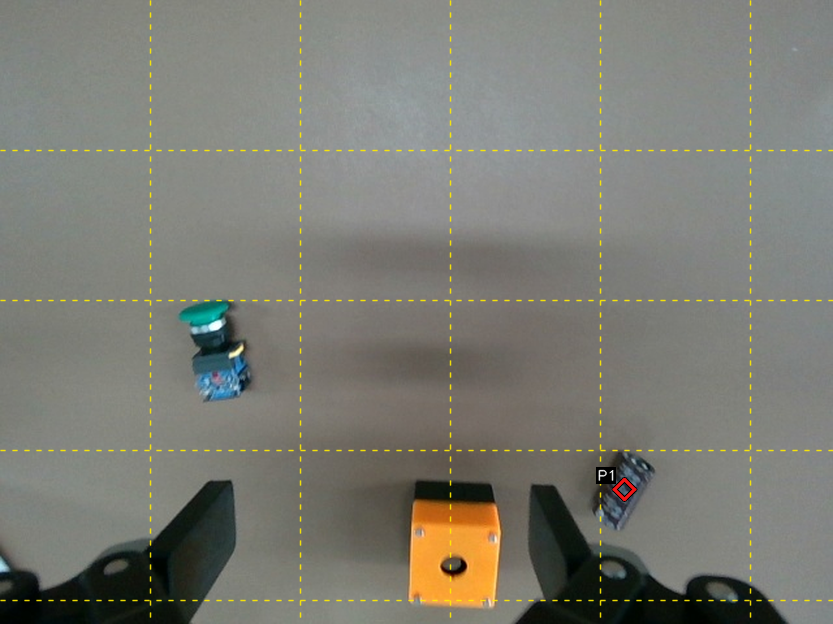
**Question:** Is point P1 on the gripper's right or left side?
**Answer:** Right

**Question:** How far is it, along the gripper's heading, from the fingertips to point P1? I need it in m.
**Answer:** About 0.256 m

